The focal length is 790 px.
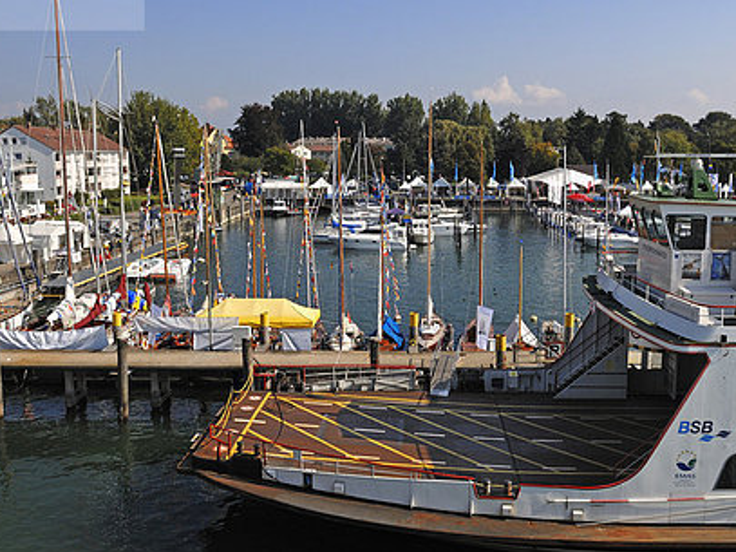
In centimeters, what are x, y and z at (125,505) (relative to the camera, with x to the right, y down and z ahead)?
(-762, 725, 2561)

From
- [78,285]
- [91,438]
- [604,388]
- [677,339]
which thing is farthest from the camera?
[78,285]

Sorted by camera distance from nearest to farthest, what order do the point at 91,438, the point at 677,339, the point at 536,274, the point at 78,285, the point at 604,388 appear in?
the point at 677,339
the point at 604,388
the point at 91,438
the point at 78,285
the point at 536,274

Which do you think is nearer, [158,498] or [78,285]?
[158,498]

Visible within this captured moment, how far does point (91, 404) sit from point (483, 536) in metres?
22.8

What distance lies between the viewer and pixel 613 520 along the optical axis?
18211 millimetres

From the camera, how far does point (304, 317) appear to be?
129 feet

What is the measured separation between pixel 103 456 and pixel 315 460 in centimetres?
1286

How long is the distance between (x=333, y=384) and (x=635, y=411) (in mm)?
9479

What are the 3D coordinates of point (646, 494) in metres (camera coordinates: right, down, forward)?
(6.51, 5.12, 18.23)

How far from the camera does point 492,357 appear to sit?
34084mm

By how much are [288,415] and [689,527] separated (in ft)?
37.6

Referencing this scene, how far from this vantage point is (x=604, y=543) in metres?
17.6

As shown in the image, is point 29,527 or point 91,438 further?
point 91,438

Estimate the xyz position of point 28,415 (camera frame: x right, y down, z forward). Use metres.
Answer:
(-14.19, 5.82, 34.11)

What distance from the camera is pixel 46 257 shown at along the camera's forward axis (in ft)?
215

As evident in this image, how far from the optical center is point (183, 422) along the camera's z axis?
33125mm

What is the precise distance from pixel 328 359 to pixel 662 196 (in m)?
16.1

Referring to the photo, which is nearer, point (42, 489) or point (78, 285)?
point (42, 489)

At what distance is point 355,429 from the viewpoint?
73.5 feet

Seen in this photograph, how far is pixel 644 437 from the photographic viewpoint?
21.4 meters

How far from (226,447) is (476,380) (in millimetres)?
8859

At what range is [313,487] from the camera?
19379 mm
